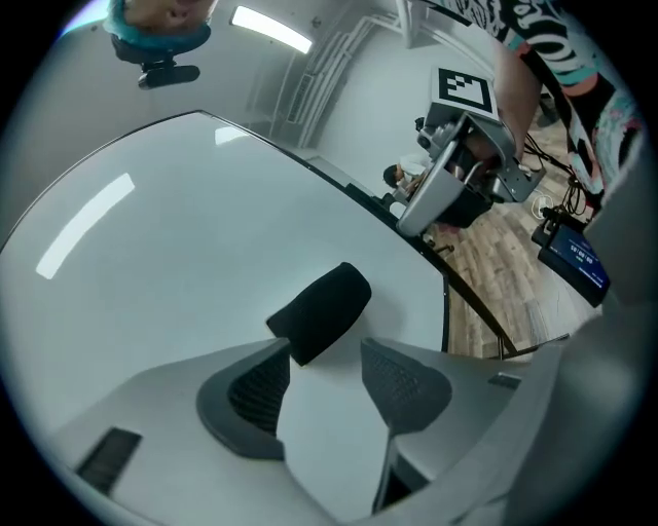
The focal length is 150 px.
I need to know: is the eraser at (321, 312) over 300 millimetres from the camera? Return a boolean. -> False
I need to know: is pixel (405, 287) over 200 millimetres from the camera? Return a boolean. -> True
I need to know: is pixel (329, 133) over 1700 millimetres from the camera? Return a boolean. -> True
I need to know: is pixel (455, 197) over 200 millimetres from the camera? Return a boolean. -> False
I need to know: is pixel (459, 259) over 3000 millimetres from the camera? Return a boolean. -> False
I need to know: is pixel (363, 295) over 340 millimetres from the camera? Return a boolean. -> False
